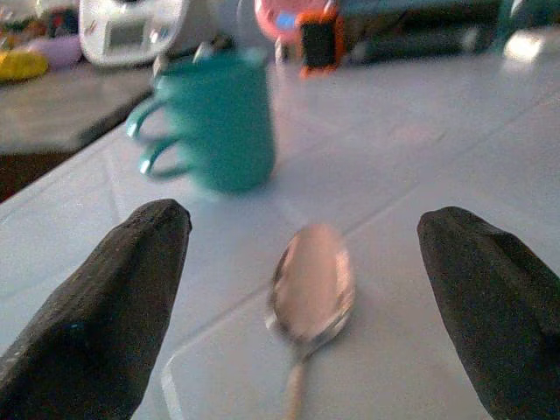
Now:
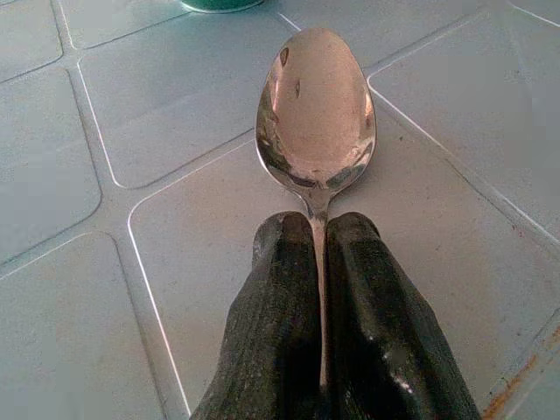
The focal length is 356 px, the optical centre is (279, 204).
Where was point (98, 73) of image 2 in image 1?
hidden
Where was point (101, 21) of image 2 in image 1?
hidden
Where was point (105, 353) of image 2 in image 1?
out of view
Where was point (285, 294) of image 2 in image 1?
on the gripper
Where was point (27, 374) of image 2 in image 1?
out of view
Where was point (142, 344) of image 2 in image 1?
out of view
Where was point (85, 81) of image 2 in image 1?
hidden
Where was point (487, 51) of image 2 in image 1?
hidden
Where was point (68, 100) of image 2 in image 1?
hidden
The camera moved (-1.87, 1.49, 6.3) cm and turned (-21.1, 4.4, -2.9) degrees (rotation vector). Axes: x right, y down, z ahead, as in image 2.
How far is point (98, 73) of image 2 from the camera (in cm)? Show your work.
Same point in image 1: hidden, so can't triangulate
Depth ≈ 17.4 cm
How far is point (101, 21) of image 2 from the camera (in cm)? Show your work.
Same point in image 1: hidden, so can't triangulate
Depth ≈ 20.0 cm
